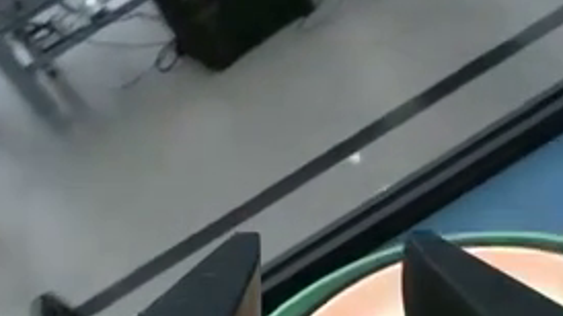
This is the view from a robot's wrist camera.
> Need the farther of pixel (x=296, y=7) and pixel (x=218, y=298) from the camera.
A: pixel (x=218, y=298) B: pixel (x=296, y=7)
B: pixel (x=296, y=7)
> Estimate depth: pixel (x=229, y=79).
A: 2.35 m B: 1.41 m
A: 2.35 m
> When you look at this photo, can you tell me which of the two, pixel (x=99, y=99) or pixel (x=315, y=40), is positioned farther away from the camera that took it?
A: pixel (x=315, y=40) B: pixel (x=99, y=99)
B: pixel (x=99, y=99)
> What's the distance from my viewpoint to pixel (x=19, y=105)?
A: 1.99 m B: 2.93 m
B: 2.93 m
> Tell me how far into the scene pixel (x=153, y=42) sits, measured from the camera.
A: 1.89 m B: 2.81 m
B: 2.81 m
> In the actual world, pixel (x=99, y=99) is how far from pixel (x=19, y=105)?
A: 1.31 m B: 0.33 m C: 0.83 m D: 0.53 m
D: 0.53 m
